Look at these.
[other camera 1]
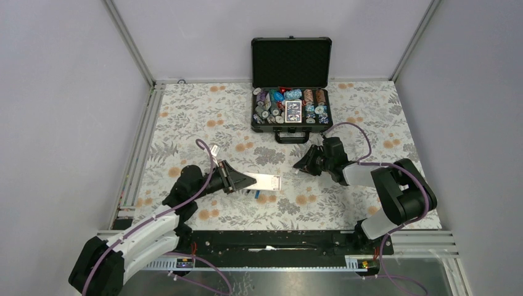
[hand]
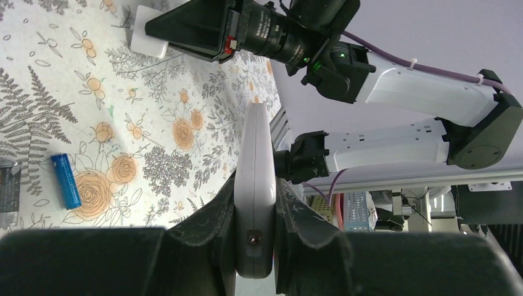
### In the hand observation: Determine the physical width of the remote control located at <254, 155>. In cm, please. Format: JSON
{"estimate_cm": 1.7}

